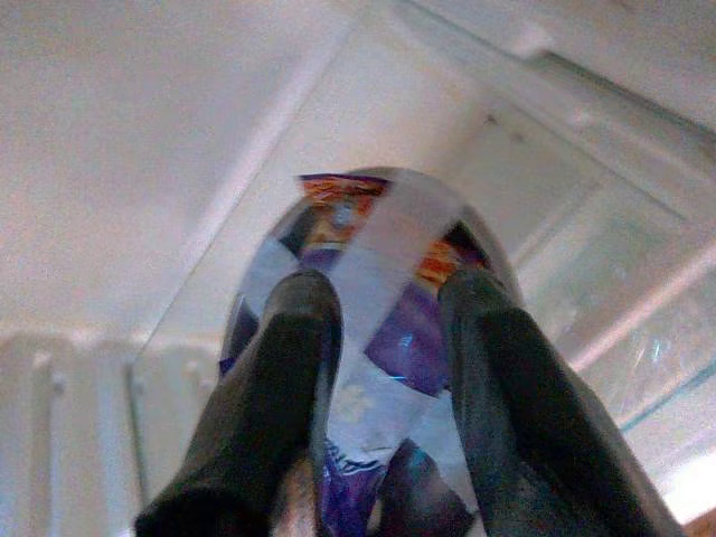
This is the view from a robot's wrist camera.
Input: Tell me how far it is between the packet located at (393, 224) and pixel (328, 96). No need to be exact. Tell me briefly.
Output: Roughly 7 inches in a straight line.
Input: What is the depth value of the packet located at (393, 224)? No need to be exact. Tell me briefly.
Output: Looks like 6 inches.
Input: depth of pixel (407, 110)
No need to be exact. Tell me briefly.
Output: That's 13 inches.
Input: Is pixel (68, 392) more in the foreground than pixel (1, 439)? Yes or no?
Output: no
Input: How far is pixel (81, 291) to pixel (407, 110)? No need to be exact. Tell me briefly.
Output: Roughly 10 inches.
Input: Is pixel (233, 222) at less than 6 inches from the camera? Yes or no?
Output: no
